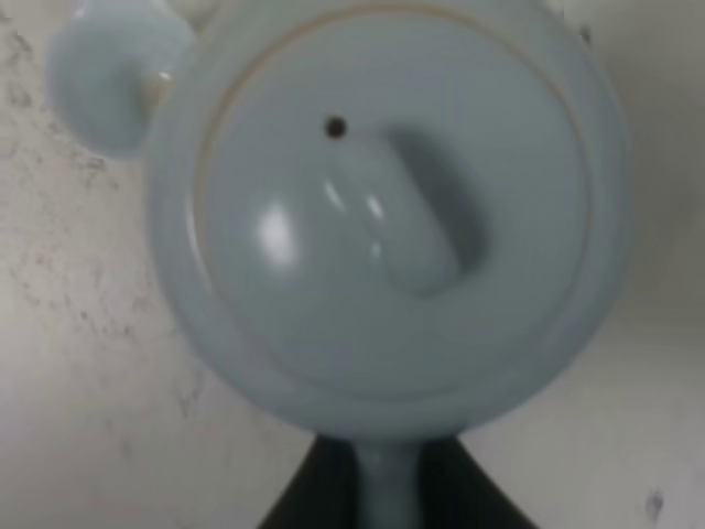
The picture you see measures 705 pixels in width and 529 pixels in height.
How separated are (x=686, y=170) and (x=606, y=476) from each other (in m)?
0.126

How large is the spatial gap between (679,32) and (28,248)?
0.273m

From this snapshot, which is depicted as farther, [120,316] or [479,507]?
[120,316]

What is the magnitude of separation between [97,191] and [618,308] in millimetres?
215

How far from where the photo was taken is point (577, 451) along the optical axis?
0.271 m

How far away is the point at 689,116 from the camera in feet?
0.859

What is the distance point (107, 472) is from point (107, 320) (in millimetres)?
64

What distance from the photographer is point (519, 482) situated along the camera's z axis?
0.273 meters

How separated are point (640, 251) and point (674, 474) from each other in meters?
0.091

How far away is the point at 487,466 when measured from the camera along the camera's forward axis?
27.3 cm

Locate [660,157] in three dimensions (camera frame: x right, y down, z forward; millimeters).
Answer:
(121, -44, 263)

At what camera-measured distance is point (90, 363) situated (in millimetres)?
277

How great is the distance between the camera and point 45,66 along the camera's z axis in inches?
8.98

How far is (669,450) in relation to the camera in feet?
0.886

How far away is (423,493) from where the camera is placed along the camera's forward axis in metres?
0.105

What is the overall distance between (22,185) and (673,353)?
0.271 metres

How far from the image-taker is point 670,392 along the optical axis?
0.268 metres

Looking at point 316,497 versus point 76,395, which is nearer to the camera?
point 316,497

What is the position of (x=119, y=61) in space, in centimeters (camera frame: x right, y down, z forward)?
(-8.6, -7.7, 24.9)

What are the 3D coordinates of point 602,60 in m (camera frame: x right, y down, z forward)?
(0.097, -0.081, 0.261)

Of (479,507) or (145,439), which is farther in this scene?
(145,439)
